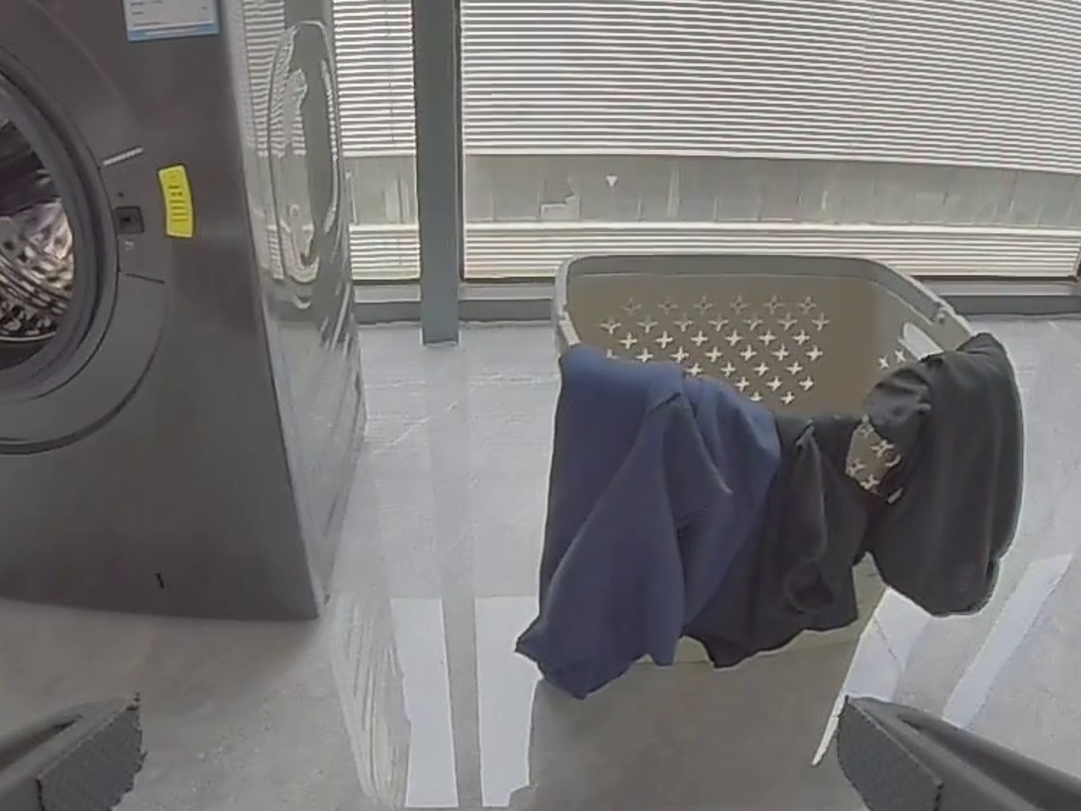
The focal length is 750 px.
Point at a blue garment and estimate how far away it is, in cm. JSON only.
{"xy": [665, 466], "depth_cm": 52.3}
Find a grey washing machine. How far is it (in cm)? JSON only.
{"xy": [2, 5], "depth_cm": 46.0}
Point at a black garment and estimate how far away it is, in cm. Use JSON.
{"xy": [953, 419], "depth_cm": 52.3}
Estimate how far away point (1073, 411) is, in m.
1.078
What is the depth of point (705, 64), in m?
1.248
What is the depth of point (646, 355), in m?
0.805
